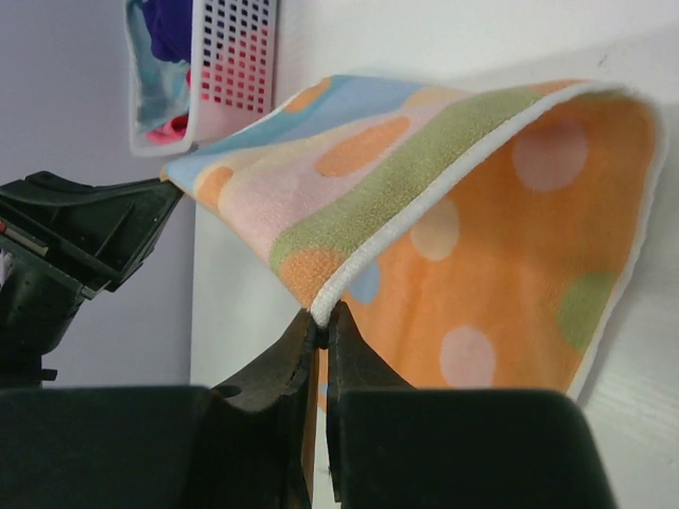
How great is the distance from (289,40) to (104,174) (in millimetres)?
409

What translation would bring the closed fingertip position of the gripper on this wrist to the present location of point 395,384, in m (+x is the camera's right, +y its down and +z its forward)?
(0.015, 0.005, -0.071)

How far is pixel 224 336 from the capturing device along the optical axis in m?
0.638

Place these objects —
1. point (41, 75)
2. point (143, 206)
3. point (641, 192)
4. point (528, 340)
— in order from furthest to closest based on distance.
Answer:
point (41, 75), point (143, 206), point (528, 340), point (641, 192)

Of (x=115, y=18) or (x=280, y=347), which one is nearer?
(x=280, y=347)

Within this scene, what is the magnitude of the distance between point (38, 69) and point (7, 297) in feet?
1.481

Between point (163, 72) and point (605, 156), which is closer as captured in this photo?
point (605, 156)

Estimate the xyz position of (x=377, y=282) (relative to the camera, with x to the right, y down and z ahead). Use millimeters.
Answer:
(28, 20, 332)

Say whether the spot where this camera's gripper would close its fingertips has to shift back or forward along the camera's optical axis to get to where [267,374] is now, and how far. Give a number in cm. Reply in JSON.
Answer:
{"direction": "back", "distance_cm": 6.6}

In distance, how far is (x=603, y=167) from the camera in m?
0.196

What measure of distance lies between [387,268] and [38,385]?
30.8 cm

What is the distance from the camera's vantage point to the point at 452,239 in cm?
27.2

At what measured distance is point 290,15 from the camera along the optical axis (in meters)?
0.455

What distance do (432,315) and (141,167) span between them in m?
0.609

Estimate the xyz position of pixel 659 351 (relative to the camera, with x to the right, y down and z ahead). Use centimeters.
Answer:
(14.0, 4.1, 18.3)

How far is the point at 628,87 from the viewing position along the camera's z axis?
0.612 feet

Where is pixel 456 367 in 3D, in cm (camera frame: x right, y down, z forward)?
(7.4, 7.1, 27.0)

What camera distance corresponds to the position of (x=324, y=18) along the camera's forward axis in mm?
401

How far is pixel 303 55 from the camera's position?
432mm

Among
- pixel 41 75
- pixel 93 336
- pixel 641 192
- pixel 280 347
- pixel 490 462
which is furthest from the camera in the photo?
pixel 93 336

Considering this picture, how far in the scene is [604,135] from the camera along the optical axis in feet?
0.634

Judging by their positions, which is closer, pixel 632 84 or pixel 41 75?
pixel 632 84

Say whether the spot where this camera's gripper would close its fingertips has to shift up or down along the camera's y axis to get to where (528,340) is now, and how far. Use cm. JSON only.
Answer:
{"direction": "down", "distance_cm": 2.7}

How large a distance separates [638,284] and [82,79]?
75.0 centimetres

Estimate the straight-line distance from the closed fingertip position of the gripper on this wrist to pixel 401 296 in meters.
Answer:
0.169

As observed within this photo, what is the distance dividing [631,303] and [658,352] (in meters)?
0.023

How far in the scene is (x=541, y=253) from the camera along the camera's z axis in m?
0.223
